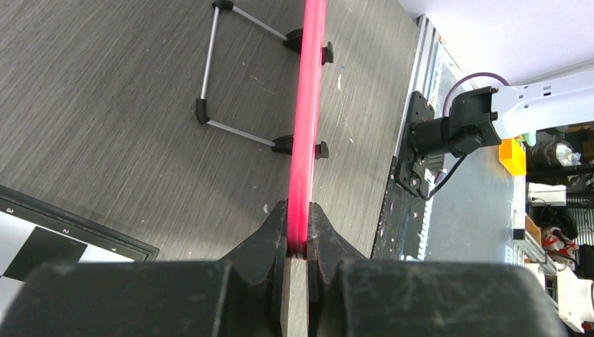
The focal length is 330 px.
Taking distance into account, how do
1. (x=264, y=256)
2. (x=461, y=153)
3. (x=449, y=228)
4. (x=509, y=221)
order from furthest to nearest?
(x=509, y=221)
(x=449, y=228)
(x=461, y=153)
(x=264, y=256)

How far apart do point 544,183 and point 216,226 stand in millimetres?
4117

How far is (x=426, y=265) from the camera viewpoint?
33mm

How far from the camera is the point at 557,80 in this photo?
1.388 feet

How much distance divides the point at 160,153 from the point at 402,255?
0.39m

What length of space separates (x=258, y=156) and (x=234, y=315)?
35.1 centimetres

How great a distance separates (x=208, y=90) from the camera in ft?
1.17

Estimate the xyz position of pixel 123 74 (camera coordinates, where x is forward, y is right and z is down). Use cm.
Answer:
(30.4, -15.9, -8.6)

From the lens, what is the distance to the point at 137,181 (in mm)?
296

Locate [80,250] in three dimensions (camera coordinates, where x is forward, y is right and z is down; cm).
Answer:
(24.5, -16.0, 6.1)

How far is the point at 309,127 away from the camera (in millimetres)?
102

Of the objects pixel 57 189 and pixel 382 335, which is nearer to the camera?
pixel 382 335

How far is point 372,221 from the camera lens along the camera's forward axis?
0.49m

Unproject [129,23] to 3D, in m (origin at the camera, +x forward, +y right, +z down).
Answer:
(0.313, -0.159, -0.137)

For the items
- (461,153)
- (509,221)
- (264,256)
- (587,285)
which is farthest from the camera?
(587,285)

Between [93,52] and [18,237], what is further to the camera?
[93,52]

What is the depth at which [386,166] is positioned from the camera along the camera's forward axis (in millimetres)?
540

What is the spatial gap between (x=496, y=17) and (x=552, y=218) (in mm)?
3828

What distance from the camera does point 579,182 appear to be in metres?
3.27

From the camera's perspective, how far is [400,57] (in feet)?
2.05

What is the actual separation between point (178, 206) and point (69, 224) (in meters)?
0.09

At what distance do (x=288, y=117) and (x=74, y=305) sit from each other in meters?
0.40

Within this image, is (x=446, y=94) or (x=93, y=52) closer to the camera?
(x=93, y=52)
